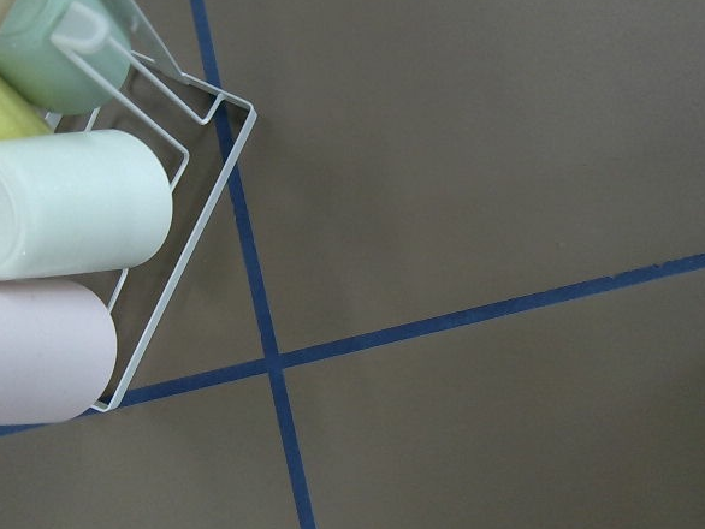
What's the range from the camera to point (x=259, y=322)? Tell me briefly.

From the viewpoint of this photo, point (x=259, y=322) is 15.0 inches away.

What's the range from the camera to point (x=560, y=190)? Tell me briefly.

From the viewpoint of this photo, point (x=560, y=190) is 15.3 inches away.

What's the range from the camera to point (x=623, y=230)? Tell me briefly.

From the viewpoint of this photo, point (x=623, y=230) is 15.1 inches away.

